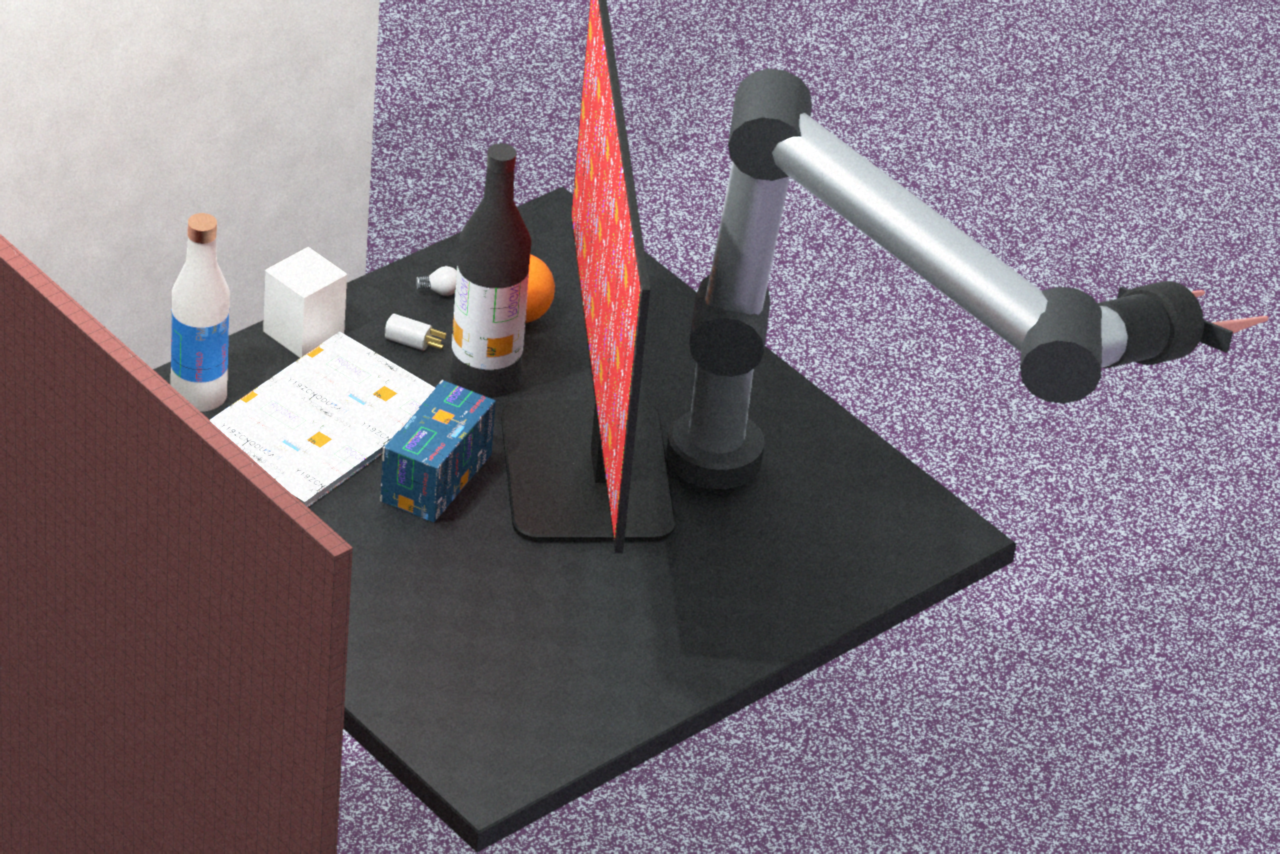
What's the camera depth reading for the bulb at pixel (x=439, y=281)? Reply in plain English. Estimated at 4.96 m.
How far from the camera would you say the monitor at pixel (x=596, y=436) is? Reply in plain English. I'd say 4.73 m.
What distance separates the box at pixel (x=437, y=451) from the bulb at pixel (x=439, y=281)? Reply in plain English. Around 0.35 m, point to point.
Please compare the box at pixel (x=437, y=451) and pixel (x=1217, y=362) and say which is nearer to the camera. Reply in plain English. The box at pixel (x=437, y=451), it seems.
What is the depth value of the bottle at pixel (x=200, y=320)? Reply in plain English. Approximately 4.71 m.
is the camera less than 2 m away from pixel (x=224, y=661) No.
